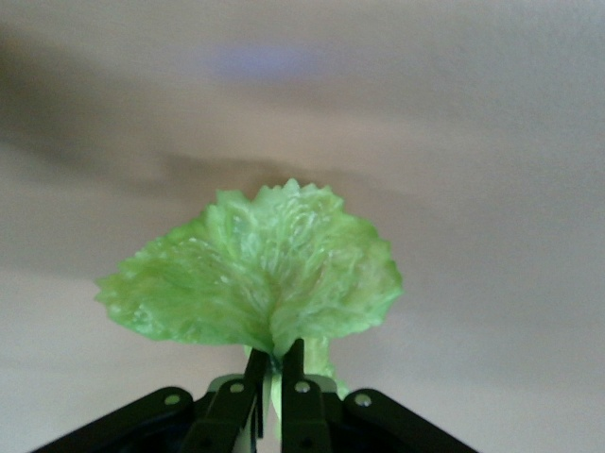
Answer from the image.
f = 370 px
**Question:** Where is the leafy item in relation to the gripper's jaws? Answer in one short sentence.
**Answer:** It is held between the tips of the gripper's jaws.

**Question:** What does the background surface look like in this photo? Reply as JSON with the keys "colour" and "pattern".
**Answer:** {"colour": "greyish beige", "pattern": "plain"}

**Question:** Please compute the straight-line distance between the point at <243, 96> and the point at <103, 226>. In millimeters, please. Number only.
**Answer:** 87

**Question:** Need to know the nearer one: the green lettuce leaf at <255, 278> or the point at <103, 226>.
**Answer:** green lettuce leaf at <255, 278>

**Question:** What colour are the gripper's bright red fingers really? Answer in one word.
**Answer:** Black

